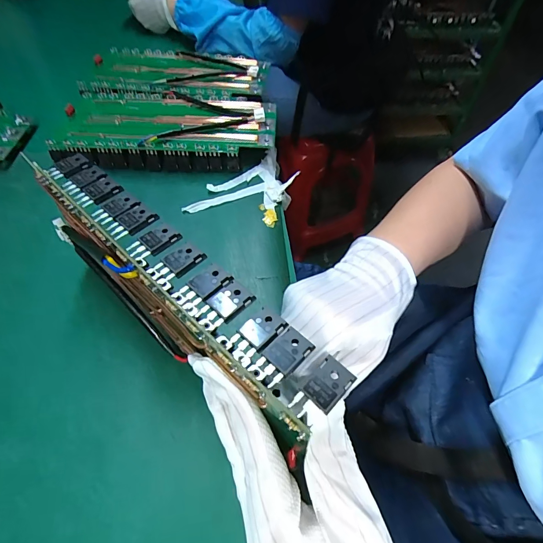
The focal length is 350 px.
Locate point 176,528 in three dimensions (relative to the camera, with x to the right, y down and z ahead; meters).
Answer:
(-0.064, 0.172, 0.231)

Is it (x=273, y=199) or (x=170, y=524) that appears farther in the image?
(x=273, y=199)

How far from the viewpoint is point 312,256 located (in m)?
1.194

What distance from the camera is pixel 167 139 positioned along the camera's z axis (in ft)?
1.400

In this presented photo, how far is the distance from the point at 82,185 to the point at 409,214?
26.8cm

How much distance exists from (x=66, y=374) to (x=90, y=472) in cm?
8.4

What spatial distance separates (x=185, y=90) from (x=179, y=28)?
257 millimetres

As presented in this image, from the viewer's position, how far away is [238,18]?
0.610m

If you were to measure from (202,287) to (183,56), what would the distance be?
0.537 metres

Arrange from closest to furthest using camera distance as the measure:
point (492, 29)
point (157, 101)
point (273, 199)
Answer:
point (273, 199) < point (157, 101) < point (492, 29)

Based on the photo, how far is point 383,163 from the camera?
4.801ft

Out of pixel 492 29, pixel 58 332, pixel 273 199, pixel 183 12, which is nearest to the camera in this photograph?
pixel 58 332

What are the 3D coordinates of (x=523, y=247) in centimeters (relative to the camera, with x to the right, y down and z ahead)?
(19.7, -1.9, 27.0)

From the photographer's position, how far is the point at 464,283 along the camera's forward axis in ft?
1.556

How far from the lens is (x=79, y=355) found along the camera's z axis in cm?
30.1

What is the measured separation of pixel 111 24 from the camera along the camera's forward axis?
30.63 inches

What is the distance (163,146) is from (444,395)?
1.384 feet

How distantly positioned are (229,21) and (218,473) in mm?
697

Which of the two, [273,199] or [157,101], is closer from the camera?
[273,199]

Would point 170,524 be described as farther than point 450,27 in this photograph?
No

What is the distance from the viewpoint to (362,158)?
40.84 inches

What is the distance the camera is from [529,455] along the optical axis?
0.235 m

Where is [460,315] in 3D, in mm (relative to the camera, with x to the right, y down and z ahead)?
(219, 51, 398)
